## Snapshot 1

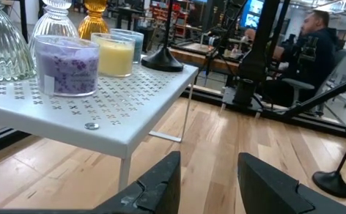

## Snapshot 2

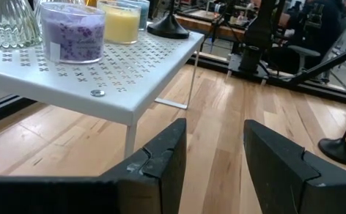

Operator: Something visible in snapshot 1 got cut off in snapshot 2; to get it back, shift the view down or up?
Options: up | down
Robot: up
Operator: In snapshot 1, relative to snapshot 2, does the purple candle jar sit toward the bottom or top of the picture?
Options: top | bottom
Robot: bottom
